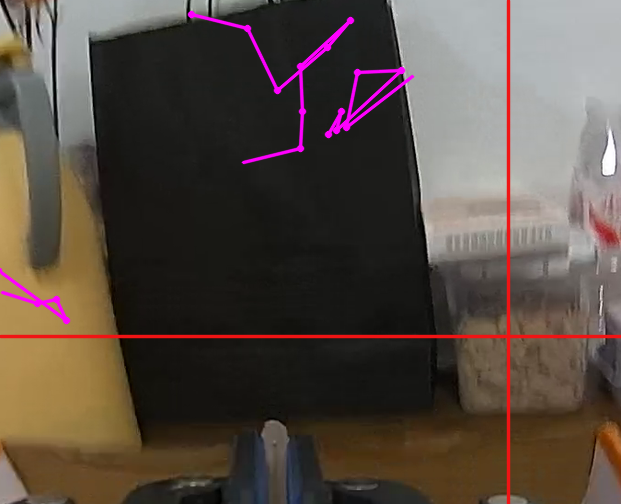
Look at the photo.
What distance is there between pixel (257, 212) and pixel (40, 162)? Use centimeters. 18.2 cm.
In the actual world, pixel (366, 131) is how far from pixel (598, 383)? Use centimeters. 26.6 cm.
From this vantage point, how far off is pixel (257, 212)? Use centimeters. 51.6 cm.
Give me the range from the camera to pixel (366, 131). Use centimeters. 48.0 cm.
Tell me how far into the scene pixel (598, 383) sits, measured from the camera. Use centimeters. 49.9 cm.
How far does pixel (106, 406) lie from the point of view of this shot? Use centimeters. 45.5 cm.
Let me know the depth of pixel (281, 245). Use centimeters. 51.3 cm.
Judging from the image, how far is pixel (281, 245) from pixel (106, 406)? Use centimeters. 17.5 cm.
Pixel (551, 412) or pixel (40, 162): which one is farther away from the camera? Pixel (551, 412).
